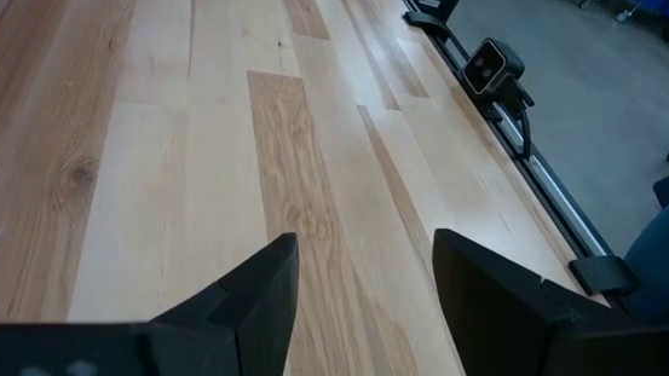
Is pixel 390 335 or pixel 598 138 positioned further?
pixel 598 138

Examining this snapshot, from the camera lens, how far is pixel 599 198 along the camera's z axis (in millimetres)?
1830

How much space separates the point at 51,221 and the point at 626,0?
18.657 ft

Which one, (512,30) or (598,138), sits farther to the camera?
(512,30)

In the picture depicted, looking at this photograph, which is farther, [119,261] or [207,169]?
[207,169]

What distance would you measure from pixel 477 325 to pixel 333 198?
0.176 m

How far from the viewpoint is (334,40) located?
0.397 meters

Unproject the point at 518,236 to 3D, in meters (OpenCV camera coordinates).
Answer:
(0.137, 0.036, 0.291)

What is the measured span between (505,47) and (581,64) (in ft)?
10.933

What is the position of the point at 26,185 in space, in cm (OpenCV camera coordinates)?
(-15.2, -0.1, 19.2)

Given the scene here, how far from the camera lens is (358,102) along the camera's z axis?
0.337m

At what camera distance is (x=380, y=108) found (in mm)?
343

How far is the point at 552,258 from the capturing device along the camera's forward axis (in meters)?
0.288

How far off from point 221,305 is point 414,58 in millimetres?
416

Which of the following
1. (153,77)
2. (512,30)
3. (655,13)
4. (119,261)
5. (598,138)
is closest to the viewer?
(119,261)

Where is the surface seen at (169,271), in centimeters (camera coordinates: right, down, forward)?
(-7.9, 4.0, 18.8)

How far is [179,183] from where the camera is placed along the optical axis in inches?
8.75

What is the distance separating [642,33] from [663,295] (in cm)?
563.4

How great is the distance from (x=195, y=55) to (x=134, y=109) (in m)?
0.082

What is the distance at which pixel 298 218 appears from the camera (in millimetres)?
235

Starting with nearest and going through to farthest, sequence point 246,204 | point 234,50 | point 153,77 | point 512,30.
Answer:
point 246,204 < point 153,77 < point 234,50 < point 512,30

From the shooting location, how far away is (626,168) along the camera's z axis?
2122mm

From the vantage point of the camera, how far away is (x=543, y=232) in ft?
0.998
